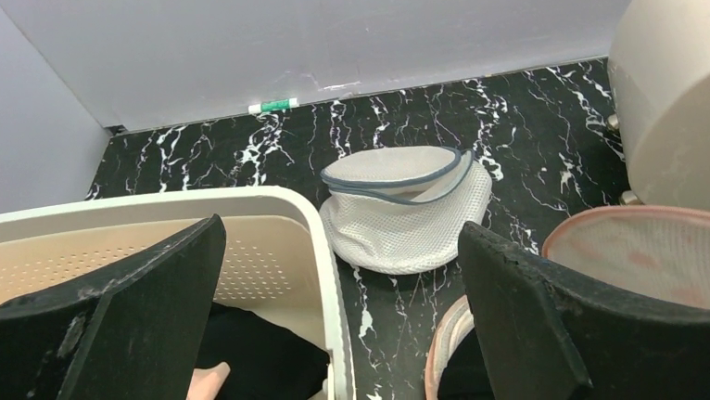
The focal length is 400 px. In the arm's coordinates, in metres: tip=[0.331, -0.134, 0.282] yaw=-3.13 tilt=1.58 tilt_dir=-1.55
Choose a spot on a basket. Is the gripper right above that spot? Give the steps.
Basket: at (35, 247)
Where the gripper would land: (381, 398)
Error right in the picture ≈ -0.260 m
Error up in the picture ≈ 0.077 m
Picture right, in the arm's axes = (cos(yaw), sin(yaw)) = (cos(-3.13), sin(-3.13)) = (-1.000, -0.012)
Picture up, in the arm's axes = (-sin(yaw), cos(yaw)) = (0.012, -1.000)
Move = error right × picture right + error up × picture up = -0.260 × (-1.000, -0.012) + 0.077 × (0.012, -1.000) = (0.261, -0.074) m
Target = tip + move = (0.331, -0.134) + (0.261, -0.074) = (0.592, -0.208) m
Distance to move = √(0.261² + (-0.074)²) = 0.271 m
Lined up (within 0.02 m)? 0.271 ≥ 0.02, so no
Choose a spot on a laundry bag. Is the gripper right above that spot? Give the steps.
Laundry bag: at (407, 190)
Where the gripper would land: (381, 398)
Error right in the picture ≈ 0.039 m
Error up in the picture ≈ 0.171 m
Picture right, in the arm's axes = (cos(yaw), sin(yaw)) = (cos(-3.13), sin(-3.13)) = (-1.000, -0.012)
Picture up, in the arm's axes = (-sin(yaw), cos(yaw)) = (0.012, -1.000)
Move = error right × picture right + error up × picture up = 0.039 × (-1.000, -0.012) + 0.171 × (0.012, -1.000) = (-0.037, -0.171) m
Target = tip + move = (0.331, -0.134) + (-0.037, -0.171) = (0.294, -0.305) m
Distance to move = √((-0.037)² + (-0.171)²) = 0.175 m
Lined up (within 0.02 m)? 0.175 ≥ 0.02, so no
